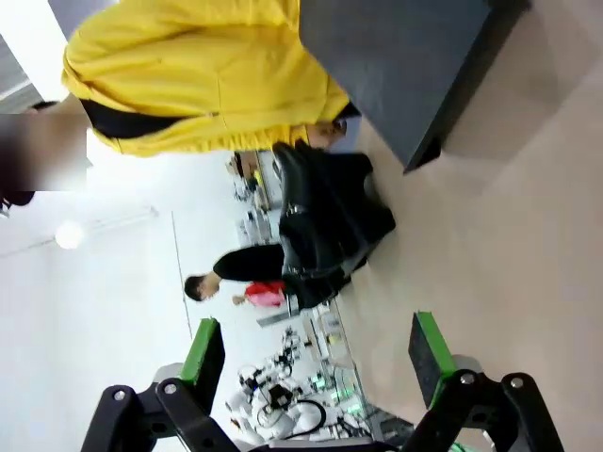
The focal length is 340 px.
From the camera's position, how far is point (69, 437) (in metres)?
3.85

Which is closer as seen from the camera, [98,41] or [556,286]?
[556,286]

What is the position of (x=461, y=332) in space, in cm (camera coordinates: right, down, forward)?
(21.7, 13.7, 41.7)

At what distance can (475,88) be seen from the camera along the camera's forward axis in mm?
283

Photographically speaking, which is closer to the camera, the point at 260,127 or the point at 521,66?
the point at 521,66

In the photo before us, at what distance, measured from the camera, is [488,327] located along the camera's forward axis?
0.35 meters

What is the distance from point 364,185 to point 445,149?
28.7cm

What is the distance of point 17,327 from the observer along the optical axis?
418.0 centimetres

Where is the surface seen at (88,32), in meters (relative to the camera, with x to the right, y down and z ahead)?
(-0.476, -0.445, 0.556)

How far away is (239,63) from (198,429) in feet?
2.33

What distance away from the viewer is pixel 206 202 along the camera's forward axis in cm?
650.4

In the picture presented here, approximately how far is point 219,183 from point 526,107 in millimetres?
6346

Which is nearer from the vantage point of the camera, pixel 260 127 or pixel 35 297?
pixel 260 127

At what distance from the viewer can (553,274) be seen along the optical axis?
240 mm

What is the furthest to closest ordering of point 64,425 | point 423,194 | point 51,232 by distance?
point 51,232 → point 64,425 → point 423,194

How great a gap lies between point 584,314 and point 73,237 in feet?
15.21

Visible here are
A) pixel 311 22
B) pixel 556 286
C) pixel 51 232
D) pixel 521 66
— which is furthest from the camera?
pixel 51 232

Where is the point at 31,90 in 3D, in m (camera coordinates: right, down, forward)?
(-3.959, -2.074, 3.532)

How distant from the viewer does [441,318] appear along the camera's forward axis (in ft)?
1.54

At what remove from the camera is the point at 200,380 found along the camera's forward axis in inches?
3.96

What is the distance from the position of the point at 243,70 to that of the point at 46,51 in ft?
10.21

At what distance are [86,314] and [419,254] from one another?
592.3cm

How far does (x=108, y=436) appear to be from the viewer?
0.07 m
